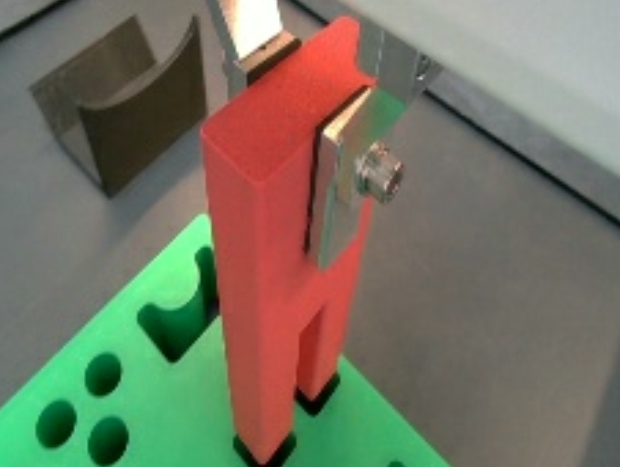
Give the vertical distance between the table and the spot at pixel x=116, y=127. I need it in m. 0.046 m.
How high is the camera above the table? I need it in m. 0.280 m.
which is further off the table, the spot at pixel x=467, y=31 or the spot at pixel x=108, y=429 The spot at pixel x=467, y=31.
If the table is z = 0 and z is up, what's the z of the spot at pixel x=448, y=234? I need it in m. 0.000 m.
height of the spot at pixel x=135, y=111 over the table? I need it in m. 0.046 m.
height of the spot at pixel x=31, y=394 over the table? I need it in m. 0.050 m.
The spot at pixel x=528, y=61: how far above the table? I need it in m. 0.242 m.
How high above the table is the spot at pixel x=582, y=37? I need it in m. 0.247 m.
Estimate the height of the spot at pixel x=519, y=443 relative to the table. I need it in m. 0.000 m.
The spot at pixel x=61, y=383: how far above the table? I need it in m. 0.049 m.
